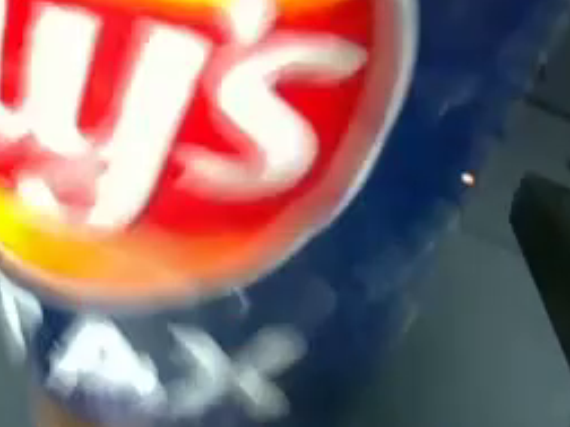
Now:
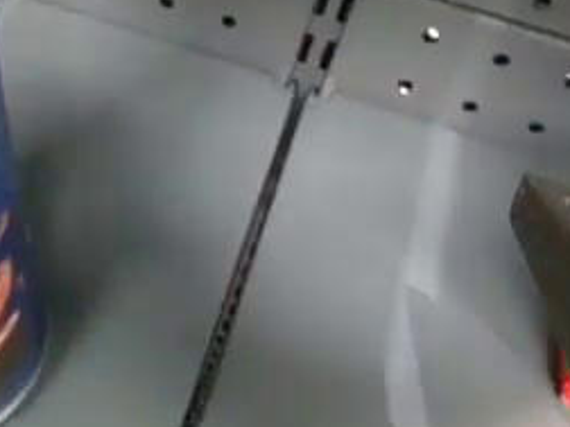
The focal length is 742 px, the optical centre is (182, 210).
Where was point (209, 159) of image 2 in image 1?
[503, 381]
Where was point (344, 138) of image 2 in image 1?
out of view
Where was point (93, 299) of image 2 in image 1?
out of view
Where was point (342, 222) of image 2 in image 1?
out of view
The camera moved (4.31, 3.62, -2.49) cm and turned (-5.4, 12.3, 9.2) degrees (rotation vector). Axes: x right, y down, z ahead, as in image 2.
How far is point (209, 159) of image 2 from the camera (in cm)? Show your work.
In image 1: (503, 381)
Lens distortion: small
Without the rotation = (503, 381) rotated by (5.4, -12.3, -9.2) degrees = (340, 263)
Disparity in x = 340 − 209 = 131 px
Pixels from centre = 340 − 182 = 158 px
Depth = (focal length × move right − pixels from centre × move ahead) / disparity = (742 × 4.31 − 158 × (-2.49)) / 131 = (3198.02 − (-393.42)) / 131 = 3591.44 / 131 = 27.4 cm
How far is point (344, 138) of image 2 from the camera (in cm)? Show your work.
In image 1: out of view, so can't triangulate
Depth by eye ≈ 27.7 cm
